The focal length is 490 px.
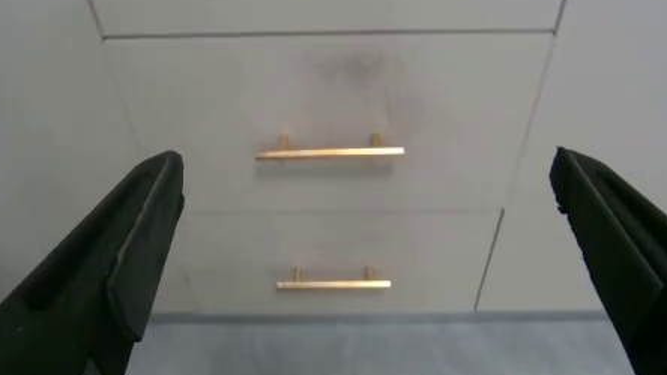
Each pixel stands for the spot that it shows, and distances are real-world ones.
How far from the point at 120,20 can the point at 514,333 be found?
71.9 cm

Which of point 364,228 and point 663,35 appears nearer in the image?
point 663,35

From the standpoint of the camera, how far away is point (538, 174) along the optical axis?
0.546 metres

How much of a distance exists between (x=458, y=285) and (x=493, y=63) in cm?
36.4

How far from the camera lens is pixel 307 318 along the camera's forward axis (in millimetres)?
842

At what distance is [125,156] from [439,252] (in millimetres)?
400

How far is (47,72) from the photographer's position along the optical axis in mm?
447

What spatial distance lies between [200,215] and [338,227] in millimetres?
168

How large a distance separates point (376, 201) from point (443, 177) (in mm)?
83

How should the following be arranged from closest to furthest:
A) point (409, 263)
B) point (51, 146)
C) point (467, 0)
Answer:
point (467, 0) < point (51, 146) < point (409, 263)

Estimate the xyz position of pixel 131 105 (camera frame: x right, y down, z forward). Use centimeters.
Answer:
(-19.8, -8.0, 47.4)

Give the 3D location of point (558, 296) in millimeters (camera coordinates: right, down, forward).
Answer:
(334, 163, 730)

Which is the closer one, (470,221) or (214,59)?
(214,59)

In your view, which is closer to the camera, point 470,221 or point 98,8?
point 98,8

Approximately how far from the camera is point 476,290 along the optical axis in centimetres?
71.4

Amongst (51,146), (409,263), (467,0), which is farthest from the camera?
(409,263)

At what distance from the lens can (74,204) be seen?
582 millimetres

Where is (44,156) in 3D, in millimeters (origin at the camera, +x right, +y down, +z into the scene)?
(-314, -33, 525)

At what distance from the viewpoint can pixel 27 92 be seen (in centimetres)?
46.5

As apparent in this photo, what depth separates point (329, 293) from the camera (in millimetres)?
706

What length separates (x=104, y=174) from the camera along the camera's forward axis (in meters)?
0.542

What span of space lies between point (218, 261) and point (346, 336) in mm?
278

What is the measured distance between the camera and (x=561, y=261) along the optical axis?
2.188 feet
